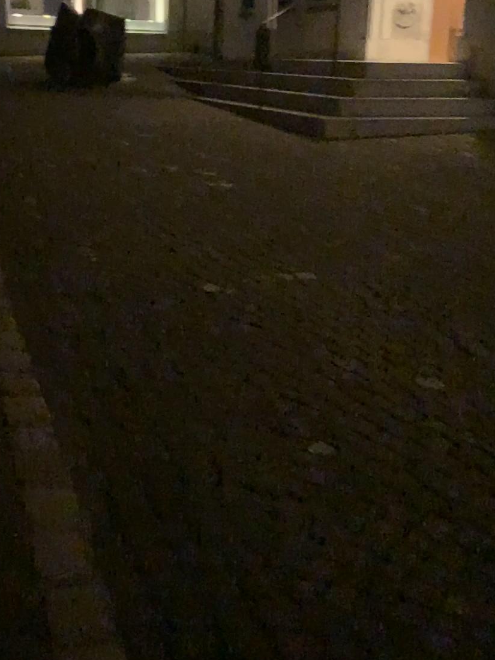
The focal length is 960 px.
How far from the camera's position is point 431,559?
2.47 metres

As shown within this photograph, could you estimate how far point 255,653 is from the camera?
2081 millimetres

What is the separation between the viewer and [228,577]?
234 cm

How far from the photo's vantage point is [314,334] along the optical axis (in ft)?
13.1

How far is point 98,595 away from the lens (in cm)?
222

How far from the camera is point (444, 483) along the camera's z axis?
285 centimetres

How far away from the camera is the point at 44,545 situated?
2.37 meters

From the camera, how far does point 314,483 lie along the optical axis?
2.80 meters

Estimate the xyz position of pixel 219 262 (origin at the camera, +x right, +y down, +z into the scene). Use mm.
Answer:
(-139, -340, 4831)

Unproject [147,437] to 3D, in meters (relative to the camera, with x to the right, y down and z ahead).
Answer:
(-0.31, 0.34, 3.02)

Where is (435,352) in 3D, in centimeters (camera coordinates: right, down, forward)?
(74, 9, 386)

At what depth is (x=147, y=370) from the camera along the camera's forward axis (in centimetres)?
354
